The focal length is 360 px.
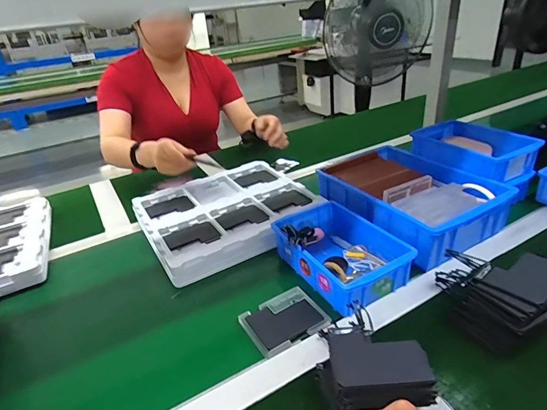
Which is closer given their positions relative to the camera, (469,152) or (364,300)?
(364,300)

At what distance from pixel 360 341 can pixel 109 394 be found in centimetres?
37.4

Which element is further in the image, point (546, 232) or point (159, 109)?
point (159, 109)

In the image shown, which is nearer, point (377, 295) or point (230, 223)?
point (377, 295)

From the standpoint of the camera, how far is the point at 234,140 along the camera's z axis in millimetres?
1324

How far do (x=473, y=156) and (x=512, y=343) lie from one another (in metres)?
0.365

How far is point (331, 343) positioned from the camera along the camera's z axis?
0.391 m

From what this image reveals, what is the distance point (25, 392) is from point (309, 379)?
0.377 meters

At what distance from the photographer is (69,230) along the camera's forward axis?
75.2cm

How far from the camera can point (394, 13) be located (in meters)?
1.261

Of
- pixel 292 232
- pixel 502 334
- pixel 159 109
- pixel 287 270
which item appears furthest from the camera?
pixel 159 109

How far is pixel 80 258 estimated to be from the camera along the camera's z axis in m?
0.668

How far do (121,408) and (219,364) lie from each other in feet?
0.479

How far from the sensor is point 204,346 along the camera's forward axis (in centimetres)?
57.3

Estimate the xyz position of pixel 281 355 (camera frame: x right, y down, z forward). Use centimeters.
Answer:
(1.0, 18.6, 45.0)

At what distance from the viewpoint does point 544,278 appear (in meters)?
0.495

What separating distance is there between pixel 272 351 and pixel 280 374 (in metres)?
0.032

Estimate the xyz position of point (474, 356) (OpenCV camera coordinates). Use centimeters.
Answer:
(23.7, 17.9, 43.0)

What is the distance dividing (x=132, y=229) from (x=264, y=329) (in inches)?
15.64

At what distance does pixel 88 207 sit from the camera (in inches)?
32.75

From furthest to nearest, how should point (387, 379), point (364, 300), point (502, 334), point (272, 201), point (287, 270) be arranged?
point (272, 201) > point (287, 270) > point (364, 300) > point (502, 334) > point (387, 379)

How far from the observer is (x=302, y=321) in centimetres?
49.6

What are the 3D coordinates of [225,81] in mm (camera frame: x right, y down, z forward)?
(-152, -395, 1161)
